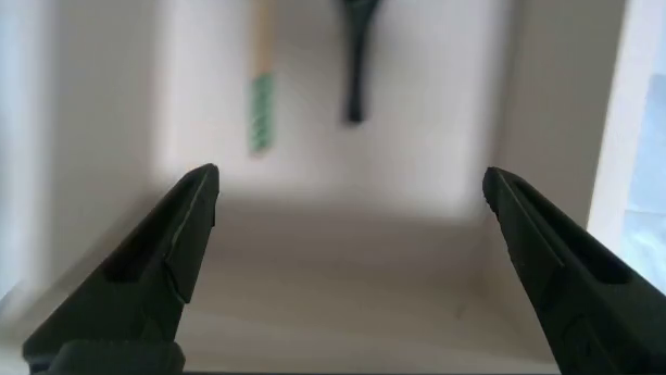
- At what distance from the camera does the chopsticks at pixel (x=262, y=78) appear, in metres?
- Around 0.347 m.
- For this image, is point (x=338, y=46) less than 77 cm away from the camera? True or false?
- True.
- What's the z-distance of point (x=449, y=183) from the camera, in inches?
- Around 14.0 in.
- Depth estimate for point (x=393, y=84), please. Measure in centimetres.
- Around 34.4 cm.
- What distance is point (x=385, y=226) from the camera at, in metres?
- Around 0.363 m.
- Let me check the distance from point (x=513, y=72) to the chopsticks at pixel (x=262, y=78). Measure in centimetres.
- Around 23.5 cm.
